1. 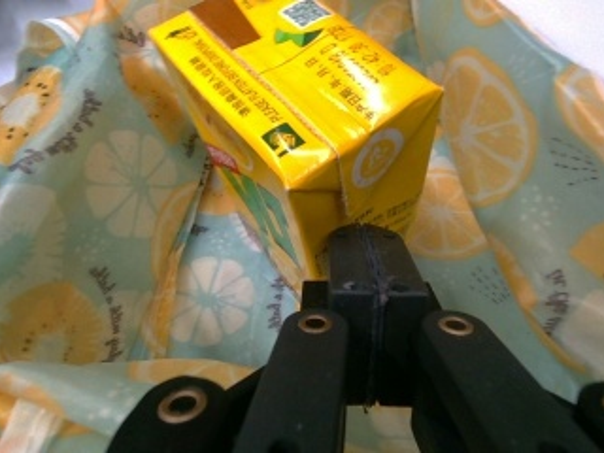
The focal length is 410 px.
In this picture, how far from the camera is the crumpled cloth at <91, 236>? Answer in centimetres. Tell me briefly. 14.6 cm, roughly.
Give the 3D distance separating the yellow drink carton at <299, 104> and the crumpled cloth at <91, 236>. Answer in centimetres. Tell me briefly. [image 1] About 9.9 cm, straight-line.
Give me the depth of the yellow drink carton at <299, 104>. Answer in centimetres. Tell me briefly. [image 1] It's about 8.4 cm away.
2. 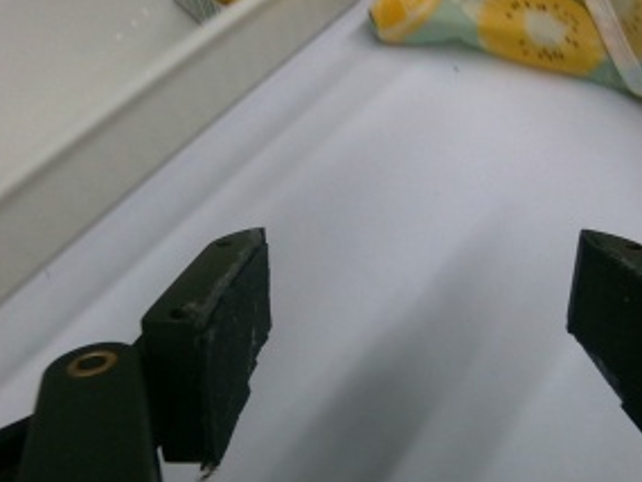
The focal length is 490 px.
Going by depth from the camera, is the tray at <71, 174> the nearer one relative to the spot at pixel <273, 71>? yes
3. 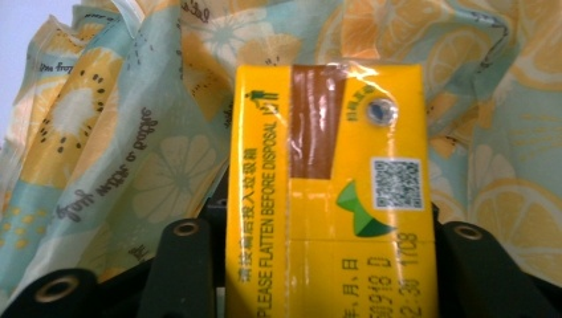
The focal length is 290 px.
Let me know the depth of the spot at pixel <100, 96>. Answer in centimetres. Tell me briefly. Maybe 9.4 cm.
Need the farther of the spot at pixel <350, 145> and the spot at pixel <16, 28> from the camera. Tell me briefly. The spot at pixel <16, 28>, by depth.
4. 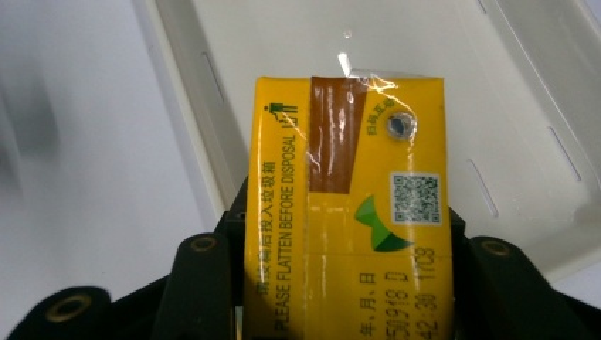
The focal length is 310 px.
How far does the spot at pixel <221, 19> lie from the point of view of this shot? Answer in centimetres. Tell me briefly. The camera is 19.3 cm from the spot at pixel <221, 19>.
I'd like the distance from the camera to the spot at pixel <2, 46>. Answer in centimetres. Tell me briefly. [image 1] Looks like 29.8 cm.
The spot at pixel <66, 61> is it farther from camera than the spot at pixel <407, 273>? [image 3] yes
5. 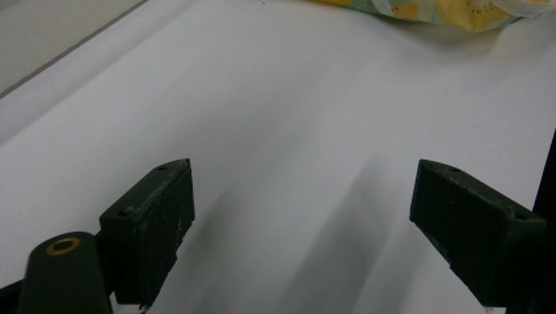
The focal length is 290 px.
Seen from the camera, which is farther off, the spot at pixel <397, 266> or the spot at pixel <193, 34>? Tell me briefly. the spot at pixel <193, 34>
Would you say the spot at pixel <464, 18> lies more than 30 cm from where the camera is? no
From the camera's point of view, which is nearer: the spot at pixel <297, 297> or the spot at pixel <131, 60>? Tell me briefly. That would be the spot at pixel <297, 297>.
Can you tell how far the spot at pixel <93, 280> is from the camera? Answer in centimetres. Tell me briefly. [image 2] Roughly 16.2 cm.
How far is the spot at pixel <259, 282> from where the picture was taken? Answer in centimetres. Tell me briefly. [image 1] Roughly 18.2 cm from the viewpoint.
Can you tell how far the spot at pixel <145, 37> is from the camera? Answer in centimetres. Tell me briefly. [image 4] I'd say 18.9 cm.
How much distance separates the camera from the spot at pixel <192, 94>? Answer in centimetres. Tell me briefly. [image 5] About 14.2 cm.
